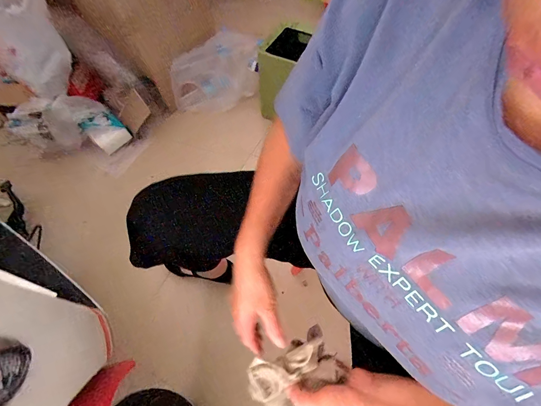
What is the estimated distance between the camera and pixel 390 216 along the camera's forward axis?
8.50 inches

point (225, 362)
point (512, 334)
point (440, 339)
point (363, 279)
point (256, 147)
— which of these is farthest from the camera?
point (256, 147)

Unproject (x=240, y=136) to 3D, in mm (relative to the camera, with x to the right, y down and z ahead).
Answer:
(-139, -309, 1321)

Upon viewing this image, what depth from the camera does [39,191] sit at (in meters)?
1.096

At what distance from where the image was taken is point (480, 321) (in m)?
0.190

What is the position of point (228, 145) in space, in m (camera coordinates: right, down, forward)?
(-0.195, -0.267, 1.306)

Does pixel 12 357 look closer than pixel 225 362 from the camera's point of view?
Yes

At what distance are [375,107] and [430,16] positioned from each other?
0.061 m

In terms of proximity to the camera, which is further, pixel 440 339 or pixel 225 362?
pixel 225 362

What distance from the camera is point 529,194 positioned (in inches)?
6.13

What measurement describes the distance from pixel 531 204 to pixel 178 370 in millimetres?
929

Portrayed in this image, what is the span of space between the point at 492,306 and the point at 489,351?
0.112ft

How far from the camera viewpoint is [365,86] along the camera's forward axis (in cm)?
21.5

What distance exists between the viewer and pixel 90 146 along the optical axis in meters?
1.138

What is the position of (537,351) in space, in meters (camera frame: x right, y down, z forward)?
(0.163, 0.091, 0.173)

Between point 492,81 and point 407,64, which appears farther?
point 407,64

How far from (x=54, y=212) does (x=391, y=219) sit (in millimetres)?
1286

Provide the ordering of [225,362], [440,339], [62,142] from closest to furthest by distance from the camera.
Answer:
[440,339] < [225,362] < [62,142]

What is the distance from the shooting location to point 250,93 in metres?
1.282

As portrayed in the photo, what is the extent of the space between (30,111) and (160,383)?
1.081 metres

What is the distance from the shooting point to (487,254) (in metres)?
0.173

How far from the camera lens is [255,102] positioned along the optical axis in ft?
4.187

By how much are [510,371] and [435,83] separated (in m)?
0.194
